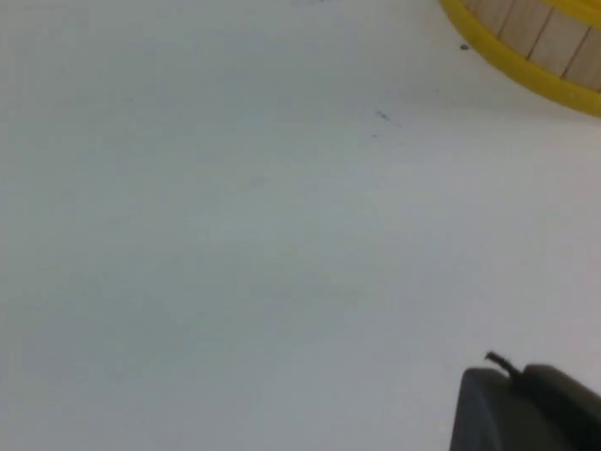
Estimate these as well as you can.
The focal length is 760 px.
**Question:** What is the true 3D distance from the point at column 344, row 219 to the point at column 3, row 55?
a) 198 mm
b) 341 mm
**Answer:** a

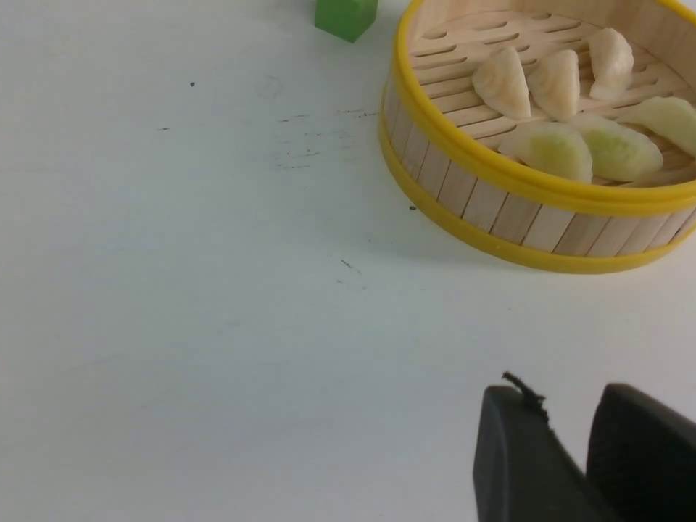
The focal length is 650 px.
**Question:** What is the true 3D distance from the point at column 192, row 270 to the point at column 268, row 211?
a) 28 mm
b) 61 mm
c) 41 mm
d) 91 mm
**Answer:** b

